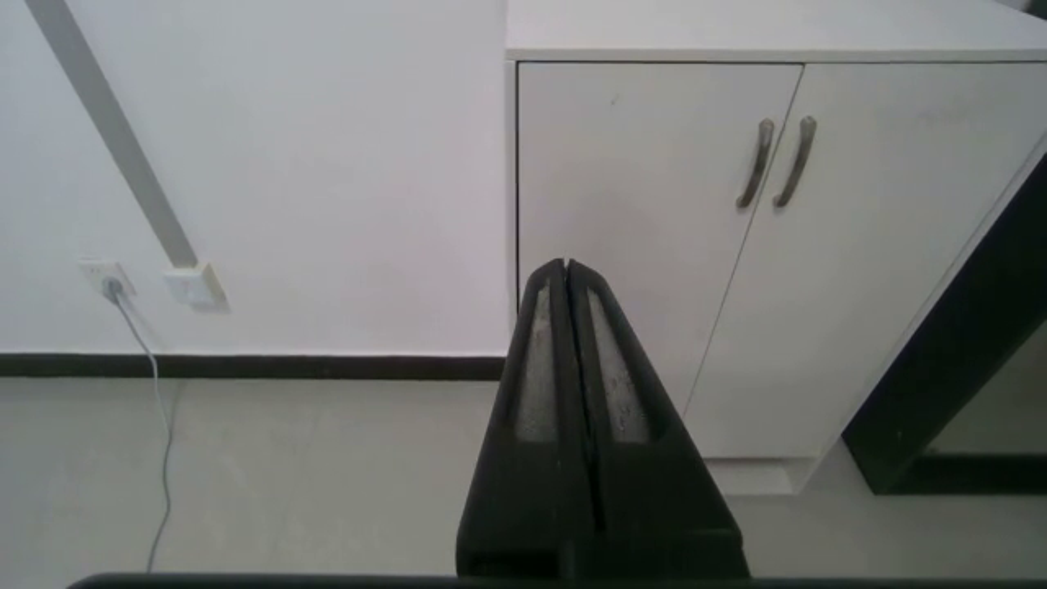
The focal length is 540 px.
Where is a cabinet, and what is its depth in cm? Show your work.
Pixel: (656, 213)
Opposite edges: (517, 246), (974, 246)
Size in the image = 974 - 517 = 457 px
Real size ~ 52.7 cm
Distance from the camera = focal length * real size / size in the image = 540 * 52.7 / 457 = 62.3 cm
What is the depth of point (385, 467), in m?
1.062
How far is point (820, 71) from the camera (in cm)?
48.3
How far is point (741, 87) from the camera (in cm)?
49.0
